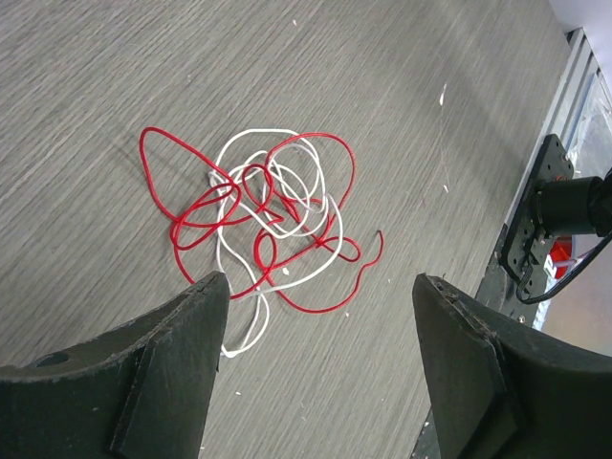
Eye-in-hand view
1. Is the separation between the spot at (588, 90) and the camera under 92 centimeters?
Yes
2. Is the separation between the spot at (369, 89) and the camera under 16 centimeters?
No
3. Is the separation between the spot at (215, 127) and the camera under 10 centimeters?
No
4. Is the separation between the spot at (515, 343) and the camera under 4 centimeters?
No
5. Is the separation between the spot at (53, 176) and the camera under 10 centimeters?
No
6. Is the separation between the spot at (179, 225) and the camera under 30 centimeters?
Yes
